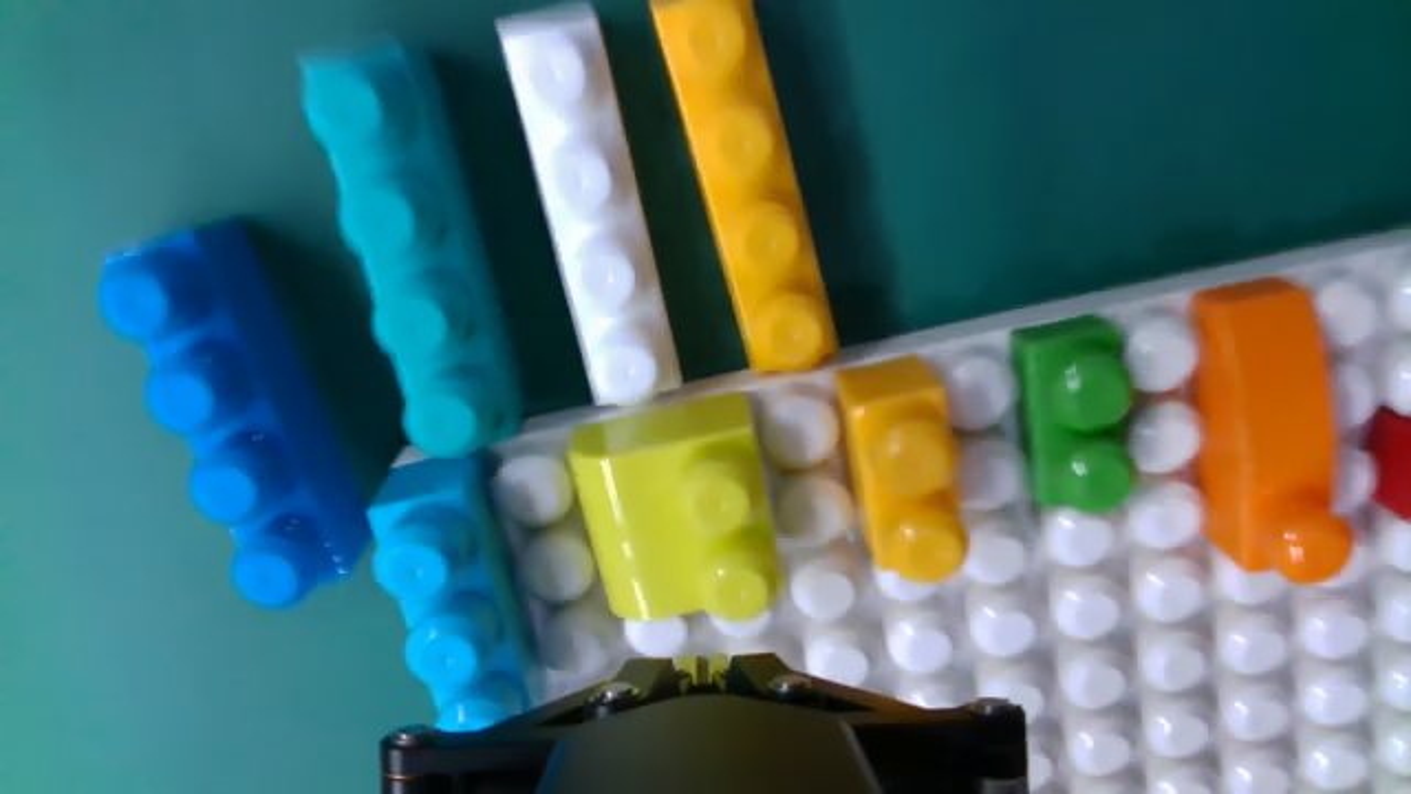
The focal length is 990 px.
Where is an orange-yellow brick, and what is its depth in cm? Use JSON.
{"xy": [889, 393], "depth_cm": 32.4}
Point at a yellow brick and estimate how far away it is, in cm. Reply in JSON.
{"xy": [741, 120], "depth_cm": 31.5}
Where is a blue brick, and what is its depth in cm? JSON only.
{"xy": [184, 294], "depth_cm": 30.6}
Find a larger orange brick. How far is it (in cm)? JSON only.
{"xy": [1266, 462], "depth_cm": 34.4}
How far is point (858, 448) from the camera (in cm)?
32.6
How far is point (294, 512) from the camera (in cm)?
33.8
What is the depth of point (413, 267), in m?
0.308
